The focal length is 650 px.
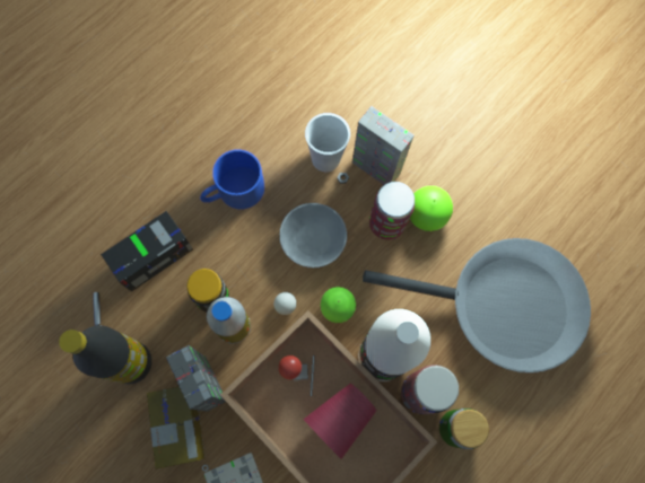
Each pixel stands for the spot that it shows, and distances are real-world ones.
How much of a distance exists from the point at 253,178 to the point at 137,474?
564mm

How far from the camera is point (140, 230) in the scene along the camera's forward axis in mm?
1138

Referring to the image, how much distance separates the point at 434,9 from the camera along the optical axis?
4.477ft

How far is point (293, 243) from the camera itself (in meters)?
1.210

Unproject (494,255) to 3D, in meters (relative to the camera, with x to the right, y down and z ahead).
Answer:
(0.317, 0.026, 1.202)

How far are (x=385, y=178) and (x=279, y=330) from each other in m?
0.343

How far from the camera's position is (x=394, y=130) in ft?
3.588

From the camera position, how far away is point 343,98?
1304 mm

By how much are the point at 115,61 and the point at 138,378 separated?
0.641m

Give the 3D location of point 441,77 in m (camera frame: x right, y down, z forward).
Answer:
(0.241, -0.334, 1.321)

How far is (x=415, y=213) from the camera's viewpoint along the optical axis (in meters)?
1.179

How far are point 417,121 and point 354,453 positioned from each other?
2.103ft

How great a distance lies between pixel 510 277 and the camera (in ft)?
3.955

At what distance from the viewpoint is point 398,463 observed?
1114mm

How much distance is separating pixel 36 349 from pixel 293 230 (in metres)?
0.502

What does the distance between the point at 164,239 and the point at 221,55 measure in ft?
1.402

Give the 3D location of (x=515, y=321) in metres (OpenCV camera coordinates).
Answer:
(0.351, 0.144, 1.183)

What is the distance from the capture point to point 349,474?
3.632 feet
